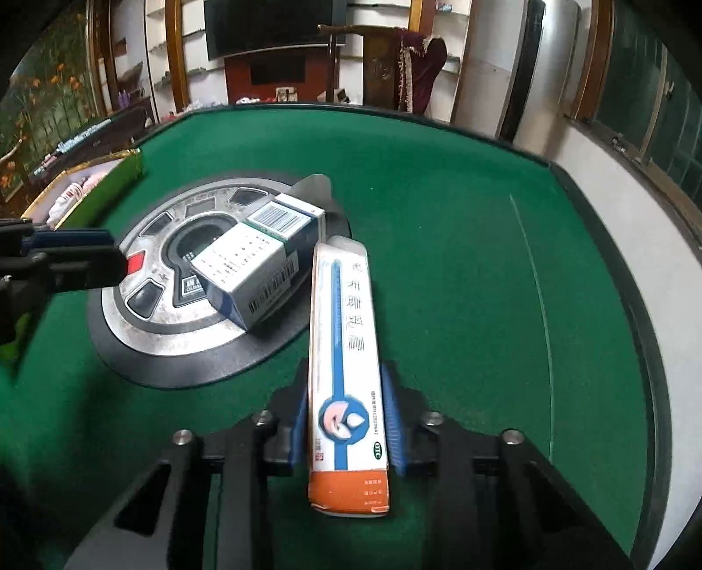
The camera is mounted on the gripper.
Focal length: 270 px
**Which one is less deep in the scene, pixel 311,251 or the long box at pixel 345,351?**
The long box at pixel 345,351 is in front.

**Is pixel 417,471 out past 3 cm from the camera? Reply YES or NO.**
YES.

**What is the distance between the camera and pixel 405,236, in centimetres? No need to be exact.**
Estimated at 20 cm.

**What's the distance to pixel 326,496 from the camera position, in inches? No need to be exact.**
Pixel 326,496 sits about 3 in away.

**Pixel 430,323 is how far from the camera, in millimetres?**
Around 153 mm.

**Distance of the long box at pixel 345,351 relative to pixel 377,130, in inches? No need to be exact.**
Looks like 15 in.

